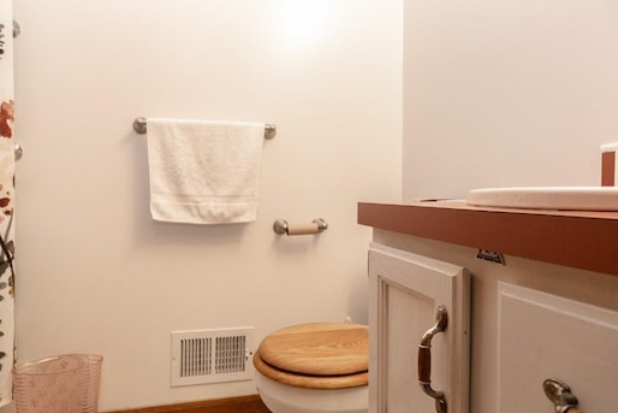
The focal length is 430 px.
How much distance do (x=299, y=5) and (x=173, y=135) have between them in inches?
27.3

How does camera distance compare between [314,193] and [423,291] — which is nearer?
[423,291]

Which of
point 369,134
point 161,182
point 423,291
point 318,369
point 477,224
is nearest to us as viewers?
point 477,224

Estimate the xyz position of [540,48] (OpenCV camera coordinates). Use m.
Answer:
(0.55, -0.38, 1.05)

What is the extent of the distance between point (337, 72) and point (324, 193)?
47 centimetres

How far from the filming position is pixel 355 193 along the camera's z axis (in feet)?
5.68

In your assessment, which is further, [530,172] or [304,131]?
[304,131]

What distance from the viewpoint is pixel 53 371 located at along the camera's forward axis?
1399 mm

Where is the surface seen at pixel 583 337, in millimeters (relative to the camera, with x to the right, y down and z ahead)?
(225, 107, 358)

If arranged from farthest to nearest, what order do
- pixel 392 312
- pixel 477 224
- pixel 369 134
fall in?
pixel 369 134
pixel 392 312
pixel 477 224

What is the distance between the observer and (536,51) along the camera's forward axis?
1061 mm

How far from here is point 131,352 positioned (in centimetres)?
150

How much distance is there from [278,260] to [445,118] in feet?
2.56

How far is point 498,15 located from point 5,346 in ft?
5.66

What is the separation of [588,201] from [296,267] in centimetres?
132

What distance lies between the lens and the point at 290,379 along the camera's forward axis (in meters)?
0.98

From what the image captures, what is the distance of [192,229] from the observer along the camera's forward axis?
1554mm

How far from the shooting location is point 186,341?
1.55 m

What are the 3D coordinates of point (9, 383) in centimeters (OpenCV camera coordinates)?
(-92, 54, 131)

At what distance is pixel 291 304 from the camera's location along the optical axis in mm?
1653

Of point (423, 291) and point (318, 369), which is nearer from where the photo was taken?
point (423, 291)

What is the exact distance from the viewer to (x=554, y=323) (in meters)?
0.39

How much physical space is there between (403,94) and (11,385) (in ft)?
5.60
